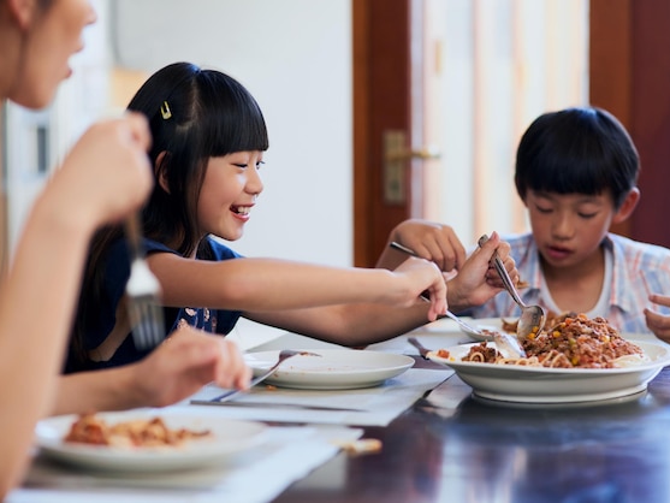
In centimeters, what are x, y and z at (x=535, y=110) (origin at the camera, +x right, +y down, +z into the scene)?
(61, -43, 325)

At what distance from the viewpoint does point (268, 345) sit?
71.4 inches

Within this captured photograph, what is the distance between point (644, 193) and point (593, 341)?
5.46 feet

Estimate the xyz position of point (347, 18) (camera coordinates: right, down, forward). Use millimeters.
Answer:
(37, -716, 3287)

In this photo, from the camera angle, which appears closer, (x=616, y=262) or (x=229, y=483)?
(x=229, y=483)

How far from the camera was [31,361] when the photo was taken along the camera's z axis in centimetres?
79

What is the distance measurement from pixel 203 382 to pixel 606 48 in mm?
2211

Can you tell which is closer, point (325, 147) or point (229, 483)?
point (229, 483)

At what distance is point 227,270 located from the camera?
136cm

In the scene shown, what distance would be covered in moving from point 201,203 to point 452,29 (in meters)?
1.70

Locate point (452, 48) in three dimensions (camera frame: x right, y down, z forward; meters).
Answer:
(0.36, -0.61, 3.23)

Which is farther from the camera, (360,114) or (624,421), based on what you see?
(360,114)

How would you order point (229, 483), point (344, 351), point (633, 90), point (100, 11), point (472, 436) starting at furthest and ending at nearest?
point (100, 11)
point (633, 90)
point (344, 351)
point (472, 436)
point (229, 483)

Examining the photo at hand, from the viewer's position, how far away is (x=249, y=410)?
3.98 ft

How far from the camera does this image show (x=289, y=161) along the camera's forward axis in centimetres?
347

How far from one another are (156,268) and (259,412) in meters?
0.34

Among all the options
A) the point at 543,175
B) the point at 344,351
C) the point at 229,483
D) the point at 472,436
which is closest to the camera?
the point at 229,483

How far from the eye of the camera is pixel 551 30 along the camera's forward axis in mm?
3184

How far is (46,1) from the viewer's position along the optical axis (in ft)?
3.06

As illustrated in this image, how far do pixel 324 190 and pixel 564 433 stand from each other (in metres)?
2.33

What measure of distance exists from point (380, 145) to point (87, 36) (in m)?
1.85

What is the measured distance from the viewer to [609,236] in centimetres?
242

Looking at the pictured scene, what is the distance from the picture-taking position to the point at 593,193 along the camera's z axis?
2.26 m
